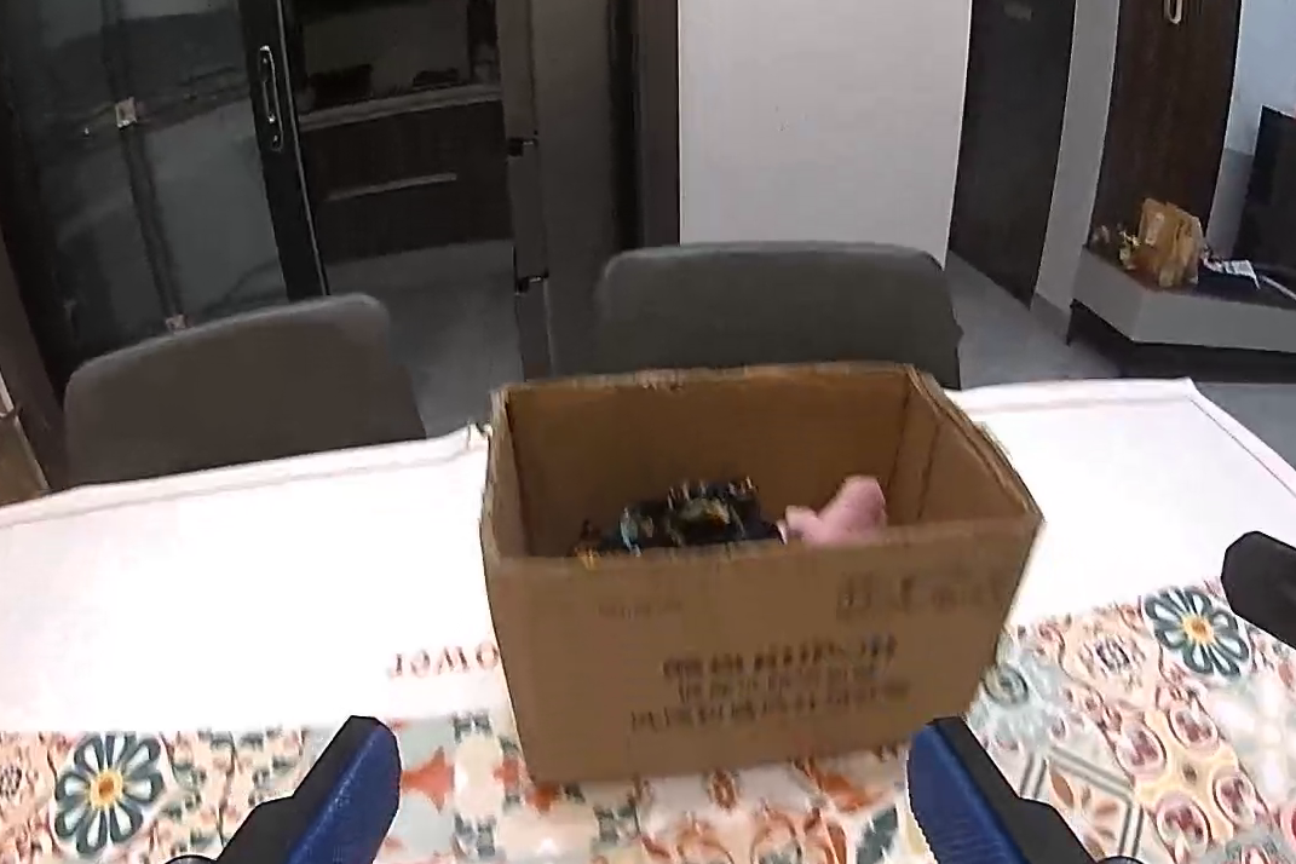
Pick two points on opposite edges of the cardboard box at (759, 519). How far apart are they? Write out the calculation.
Real size ≈ 20.4 cm
Edges: (748, 369), (778, 760)
Apparent size = √((778 - 748)² + (760 - 369)²) = 392 px
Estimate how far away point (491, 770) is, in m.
0.373
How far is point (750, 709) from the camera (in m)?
0.332
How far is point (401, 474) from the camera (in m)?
0.584
